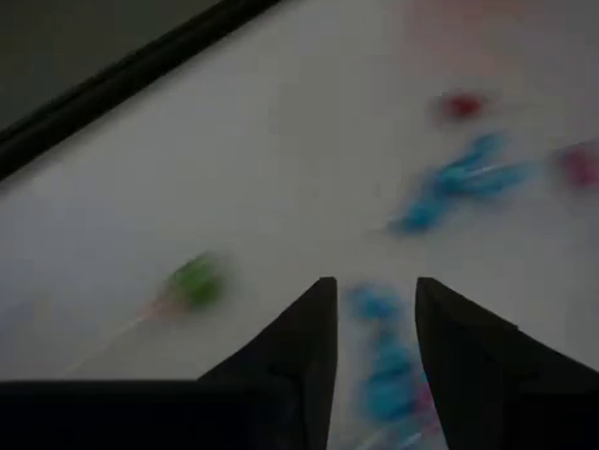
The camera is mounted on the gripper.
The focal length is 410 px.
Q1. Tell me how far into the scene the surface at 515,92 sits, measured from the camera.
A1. 0.336 meters.

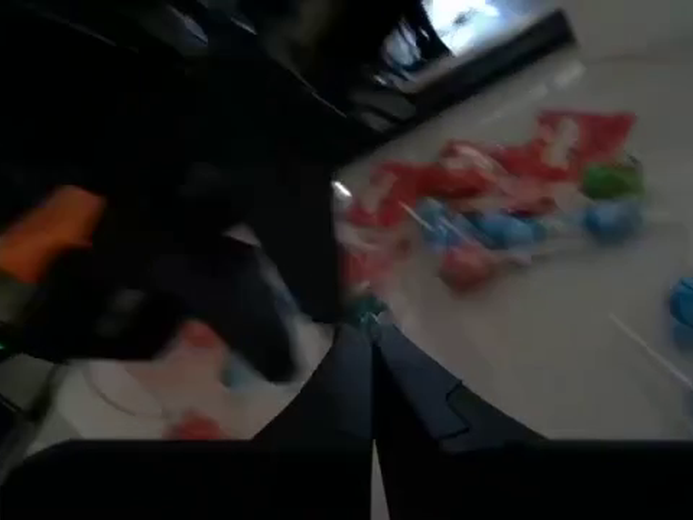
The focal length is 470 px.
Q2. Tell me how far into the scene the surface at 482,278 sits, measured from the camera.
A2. 0.292 meters.

